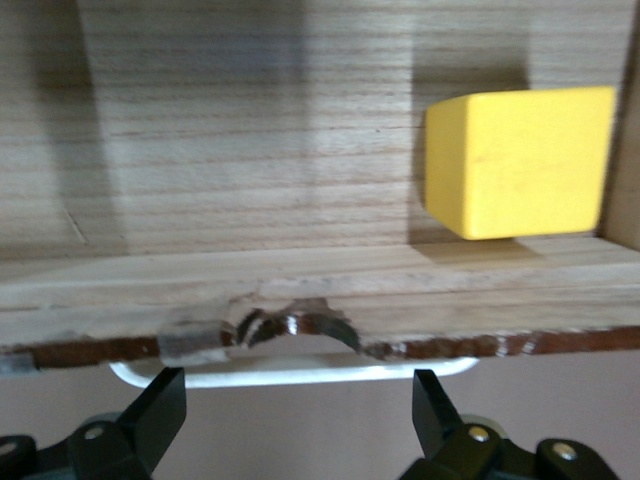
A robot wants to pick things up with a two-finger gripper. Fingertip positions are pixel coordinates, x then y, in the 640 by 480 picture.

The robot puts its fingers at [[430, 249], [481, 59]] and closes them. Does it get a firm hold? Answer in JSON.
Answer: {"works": true}

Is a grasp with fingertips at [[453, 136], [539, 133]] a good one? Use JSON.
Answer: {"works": false, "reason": "too_narrow"}

